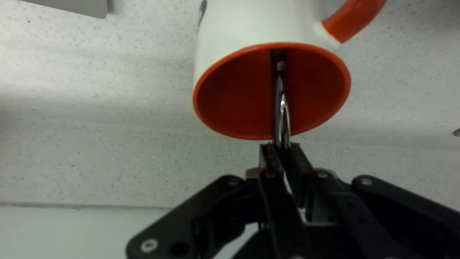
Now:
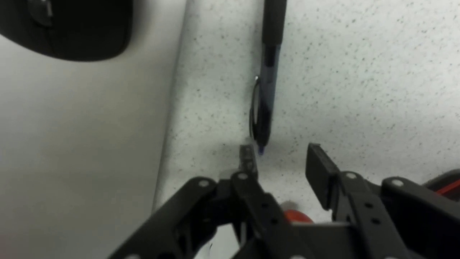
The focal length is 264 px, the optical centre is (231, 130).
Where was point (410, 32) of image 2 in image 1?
out of view
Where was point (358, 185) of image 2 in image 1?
on the gripper
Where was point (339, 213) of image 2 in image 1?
on the gripper
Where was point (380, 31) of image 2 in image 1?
out of view
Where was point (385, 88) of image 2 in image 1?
out of view
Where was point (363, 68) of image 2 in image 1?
out of view
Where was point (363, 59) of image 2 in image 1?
out of view
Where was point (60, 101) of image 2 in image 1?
out of view
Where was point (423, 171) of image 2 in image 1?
out of view
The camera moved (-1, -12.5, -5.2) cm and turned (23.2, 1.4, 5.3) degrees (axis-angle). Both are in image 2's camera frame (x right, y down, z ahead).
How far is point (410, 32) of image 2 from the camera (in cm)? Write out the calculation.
In image 1: out of view, so can't triangulate
Estimated depth ≈ 15.9 cm
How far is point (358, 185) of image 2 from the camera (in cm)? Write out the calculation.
In image 1: it moves with the camera, so can't triangulate
Estimated depth ≈ 11.8 cm
